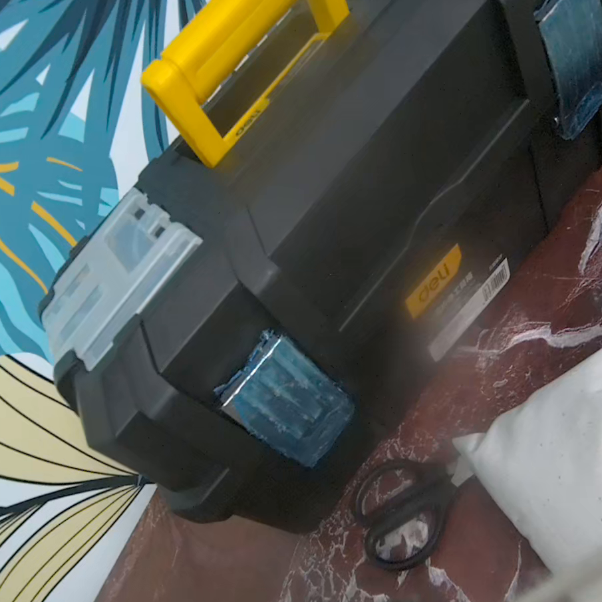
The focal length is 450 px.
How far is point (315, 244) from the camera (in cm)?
22.1
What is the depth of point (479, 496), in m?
0.280
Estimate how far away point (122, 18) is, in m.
0.392
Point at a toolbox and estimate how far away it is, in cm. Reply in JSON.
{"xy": [395, 113], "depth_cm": 22.1}
